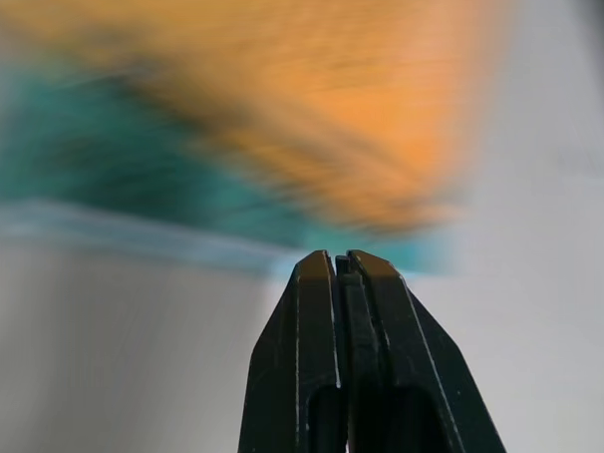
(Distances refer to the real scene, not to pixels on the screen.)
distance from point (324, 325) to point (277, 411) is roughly 16 millimetres
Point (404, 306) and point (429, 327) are 5 millimetres apart.
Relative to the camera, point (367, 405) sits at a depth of 60 millimetres.
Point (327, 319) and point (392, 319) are 11 millimetres apart.
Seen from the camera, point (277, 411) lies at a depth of 55 millimetres.
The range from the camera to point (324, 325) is 65 millimetres.
